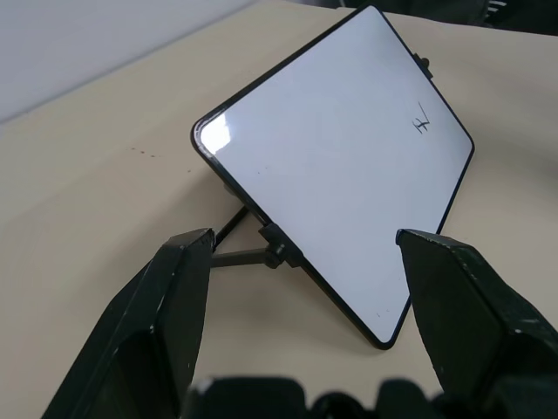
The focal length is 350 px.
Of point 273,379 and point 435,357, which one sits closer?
point 273,379

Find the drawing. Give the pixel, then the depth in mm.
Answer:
(421, 124), 320 mm

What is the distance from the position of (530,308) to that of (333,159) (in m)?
0.194

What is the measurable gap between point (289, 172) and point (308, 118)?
4.7 centimetres

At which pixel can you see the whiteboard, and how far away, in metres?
(330,167), 0.246 metres

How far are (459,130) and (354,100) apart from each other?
0.151 meters

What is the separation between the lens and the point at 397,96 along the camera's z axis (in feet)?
1.010

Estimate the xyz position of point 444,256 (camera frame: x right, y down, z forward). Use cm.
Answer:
(3.8, 1.0, 7.7)

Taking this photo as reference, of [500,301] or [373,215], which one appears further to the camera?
[373,215]

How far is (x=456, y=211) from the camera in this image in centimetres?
30.9

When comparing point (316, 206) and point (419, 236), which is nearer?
point (419, 236)

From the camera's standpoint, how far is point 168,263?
7.2 cm

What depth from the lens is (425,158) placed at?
1.020 ft

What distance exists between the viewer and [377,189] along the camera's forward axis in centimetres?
26.7

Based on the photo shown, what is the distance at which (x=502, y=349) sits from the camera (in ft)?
0.200

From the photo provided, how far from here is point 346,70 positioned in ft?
0.912

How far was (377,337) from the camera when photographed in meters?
0.229

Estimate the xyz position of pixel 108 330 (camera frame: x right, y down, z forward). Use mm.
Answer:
(-30, 21, 60)

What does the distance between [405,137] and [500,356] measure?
0.875ft
